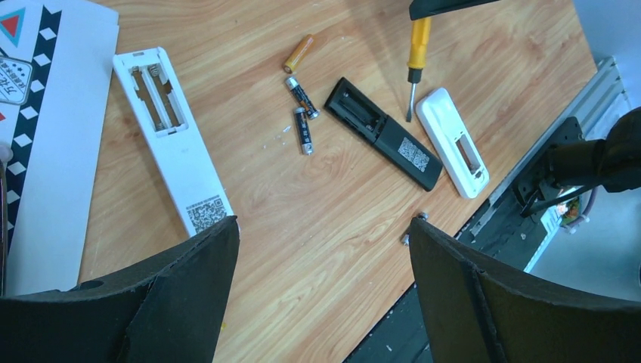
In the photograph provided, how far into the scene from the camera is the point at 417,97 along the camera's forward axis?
0.37 metres

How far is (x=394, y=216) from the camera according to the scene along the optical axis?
350mm

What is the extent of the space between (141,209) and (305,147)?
5.53 inches

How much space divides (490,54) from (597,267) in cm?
40.3

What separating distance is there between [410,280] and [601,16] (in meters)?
0.62

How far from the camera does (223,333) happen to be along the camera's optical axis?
262 millimetres

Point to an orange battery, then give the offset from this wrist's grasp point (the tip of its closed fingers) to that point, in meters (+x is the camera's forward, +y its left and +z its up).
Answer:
(298, 54), offset (0.146, 0.023, 0.136)

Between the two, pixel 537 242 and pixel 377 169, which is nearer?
pixel 377 169

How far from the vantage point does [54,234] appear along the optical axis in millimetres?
212

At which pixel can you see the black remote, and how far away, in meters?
(385, 133), 0.330 meters

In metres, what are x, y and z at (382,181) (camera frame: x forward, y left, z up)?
(0.344, -0.059, 0.004)

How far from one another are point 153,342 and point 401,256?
305 millimetres

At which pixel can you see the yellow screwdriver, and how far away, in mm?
(415, 51), 315 mm

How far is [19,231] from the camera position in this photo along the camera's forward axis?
0.20 metres

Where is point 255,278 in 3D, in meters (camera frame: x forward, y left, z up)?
(0.277, 0.060, -0.080)

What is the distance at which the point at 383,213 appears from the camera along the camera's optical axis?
1.124 ft

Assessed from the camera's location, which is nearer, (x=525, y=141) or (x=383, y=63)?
(x=383, y=63)

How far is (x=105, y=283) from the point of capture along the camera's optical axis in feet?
0.24

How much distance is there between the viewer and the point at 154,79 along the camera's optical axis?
0.24 meters
